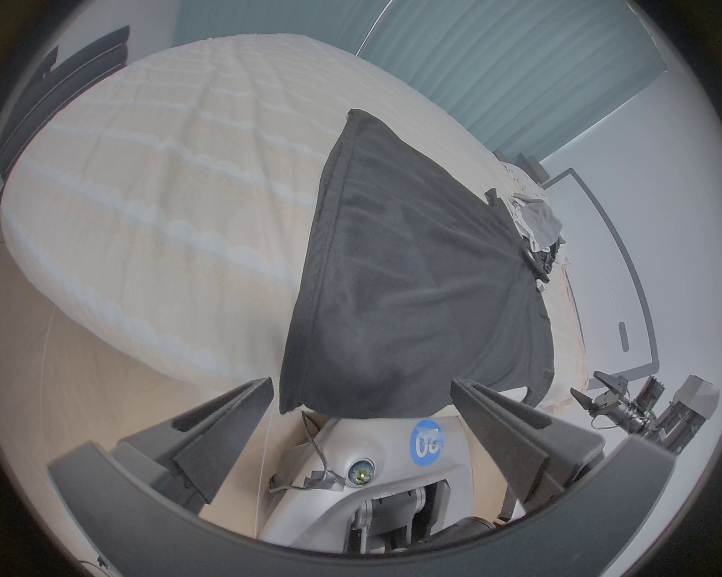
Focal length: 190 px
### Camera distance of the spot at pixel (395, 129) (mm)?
About 342 mm

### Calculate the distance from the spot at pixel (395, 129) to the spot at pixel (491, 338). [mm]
About 436 mm

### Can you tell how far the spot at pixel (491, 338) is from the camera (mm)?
About 232 mm

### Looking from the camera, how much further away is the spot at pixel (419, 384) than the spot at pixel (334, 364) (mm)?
About 26 mm

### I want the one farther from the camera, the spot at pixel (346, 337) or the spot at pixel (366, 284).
The spot at pixel (366, 284)

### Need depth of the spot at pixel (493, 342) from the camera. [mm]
About 231 mm

